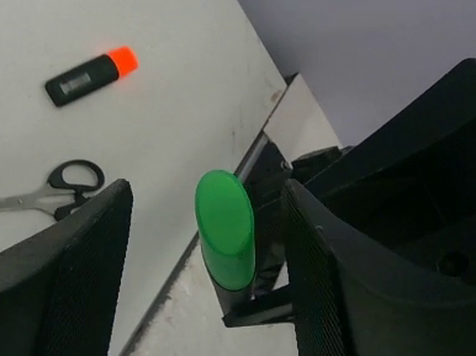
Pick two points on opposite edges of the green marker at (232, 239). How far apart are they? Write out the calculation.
Actual size ≈ 1.7 cm
Opposite edges: (202, 245), (254, 236)
Apparent size = √((254 − 202)² + (245 − 236)²) = 53 px
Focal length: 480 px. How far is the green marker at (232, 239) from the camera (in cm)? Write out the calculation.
Depth = focal length × actual size / apparent size = 480 × 1.7 / 53 = 15.4 cm
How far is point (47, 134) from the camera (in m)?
0.385
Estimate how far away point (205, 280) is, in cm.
46.5
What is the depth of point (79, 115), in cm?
41.8
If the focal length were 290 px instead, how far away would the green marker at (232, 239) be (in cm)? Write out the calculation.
Depth = focal length × actual size / apparent size = 290 × 1.7 / 53 = 9.3 cm
